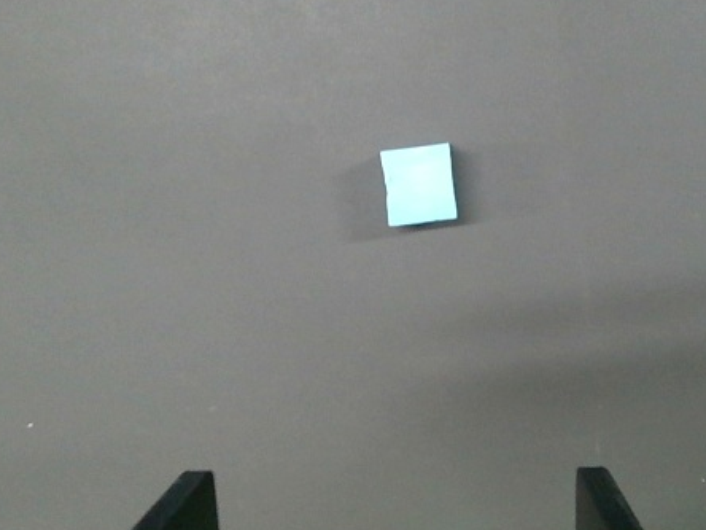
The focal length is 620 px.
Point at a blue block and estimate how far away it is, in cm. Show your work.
Location: (417, 172)
Endpoints: (414, 146), (423, 224)
Size in pixels = √((423 − 414)² + (224 − 146)²) = 79 px
Real size ≈ 6.4 cm
Distance from the camera = focal length × real size / size in pixels = 620 × 6.4 / 79 = 50.2 cm
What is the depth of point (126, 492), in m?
0.64
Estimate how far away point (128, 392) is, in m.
0.61
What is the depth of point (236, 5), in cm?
53.5
